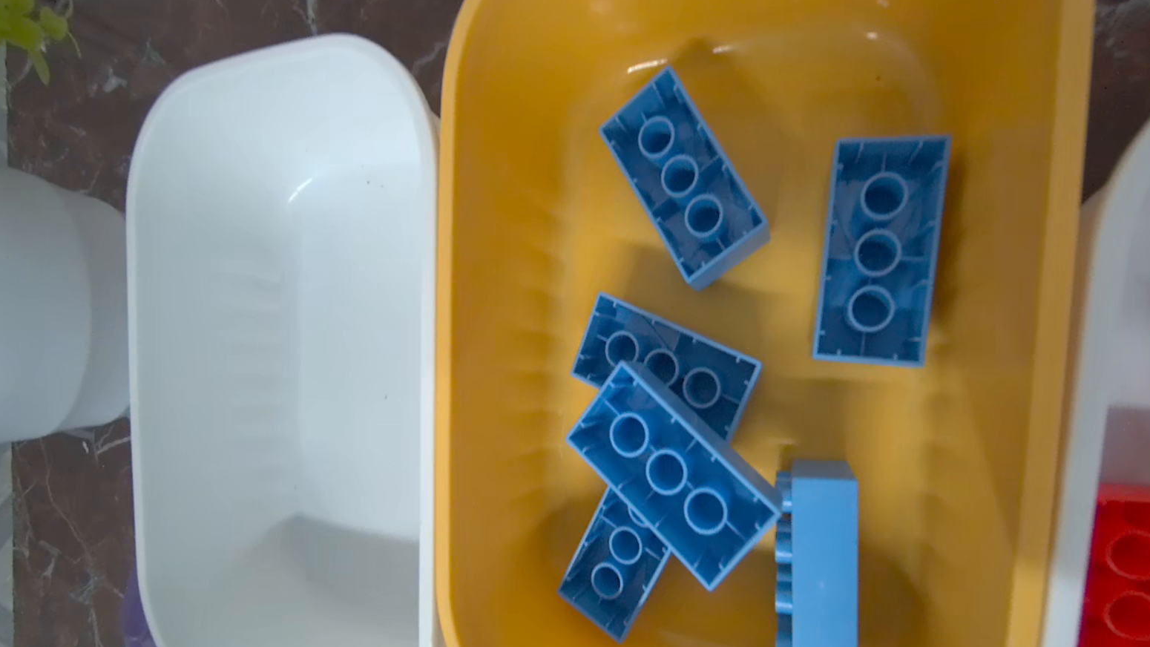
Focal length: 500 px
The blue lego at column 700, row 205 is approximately 3.1 cm in width.
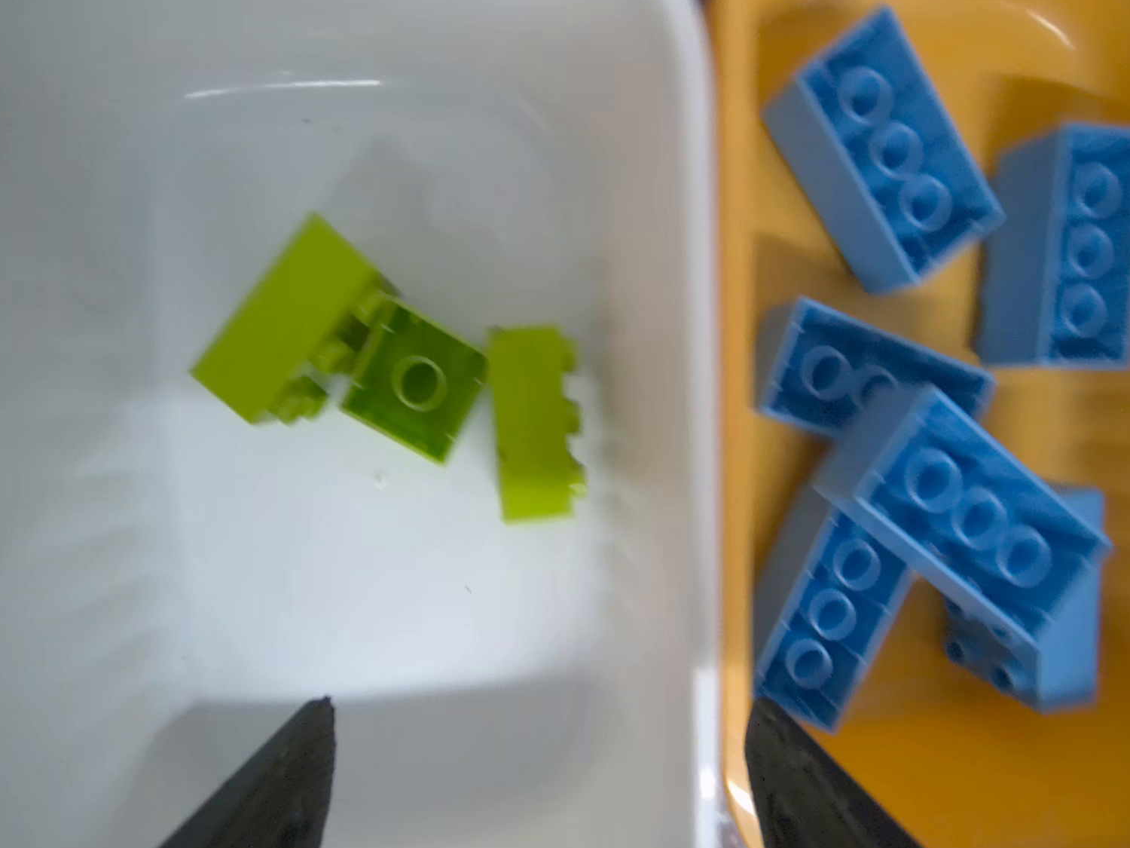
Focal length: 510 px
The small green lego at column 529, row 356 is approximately 2.2 cm in width.
